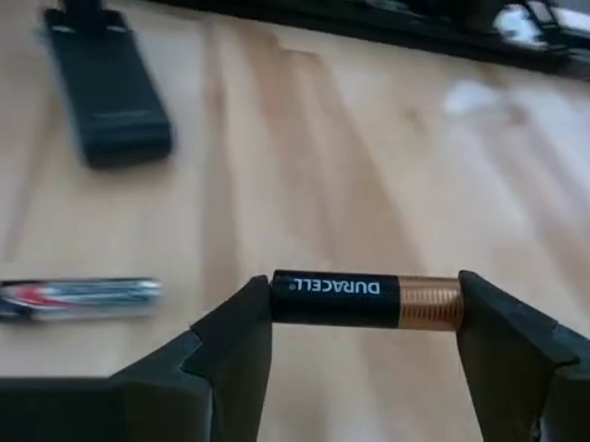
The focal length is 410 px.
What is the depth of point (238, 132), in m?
0.227
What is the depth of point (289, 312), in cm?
10.1
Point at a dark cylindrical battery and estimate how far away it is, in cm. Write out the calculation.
Location: (317, 298)
Edge pixels: (365, 325), (368, 274)
Size in the image = sqrt((368 - 365)**2 + (325 - 274)**2) = 51 px
Actual size ~ 1.3 cm
Distance from the camera = focal length * actual size / size in the image = 410 * 1.3 / 51 = 10.5 cm
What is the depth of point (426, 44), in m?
0.352
